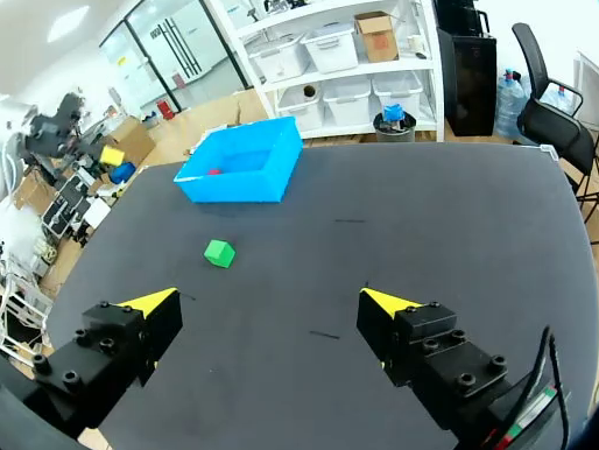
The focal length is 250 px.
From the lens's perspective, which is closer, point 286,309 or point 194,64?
point 286,309

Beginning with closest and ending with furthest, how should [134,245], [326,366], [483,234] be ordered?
[326,366], [483,234], [134,245]

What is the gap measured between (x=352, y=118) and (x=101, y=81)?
15.924 feet

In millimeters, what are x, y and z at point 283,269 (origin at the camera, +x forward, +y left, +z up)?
(332, 21, -61)

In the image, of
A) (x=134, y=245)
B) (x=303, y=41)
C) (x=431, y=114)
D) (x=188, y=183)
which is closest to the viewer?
(x=188, y=183)

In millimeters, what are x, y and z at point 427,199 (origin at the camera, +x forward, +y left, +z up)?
(323, -186, 33)

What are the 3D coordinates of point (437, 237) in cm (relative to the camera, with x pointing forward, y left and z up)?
(28.4, -17.9, -1.9)

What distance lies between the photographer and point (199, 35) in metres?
2.61

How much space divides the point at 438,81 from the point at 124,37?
15.693 feet

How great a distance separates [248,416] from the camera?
0.22 meters

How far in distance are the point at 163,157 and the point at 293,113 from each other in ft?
6.52

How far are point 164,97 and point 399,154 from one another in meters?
4.71

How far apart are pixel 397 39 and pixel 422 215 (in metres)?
1.57

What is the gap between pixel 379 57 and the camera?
41.64 inches

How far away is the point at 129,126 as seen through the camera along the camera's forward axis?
2725 mm

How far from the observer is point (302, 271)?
1.055 feet

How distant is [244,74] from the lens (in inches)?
122.89

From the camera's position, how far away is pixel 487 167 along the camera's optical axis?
31.2cm

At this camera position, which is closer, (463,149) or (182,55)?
(463,149)

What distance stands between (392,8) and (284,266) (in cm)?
173.2

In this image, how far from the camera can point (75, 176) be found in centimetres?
247.7

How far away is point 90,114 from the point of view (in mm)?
3012

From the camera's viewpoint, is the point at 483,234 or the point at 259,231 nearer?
the point at 483,234
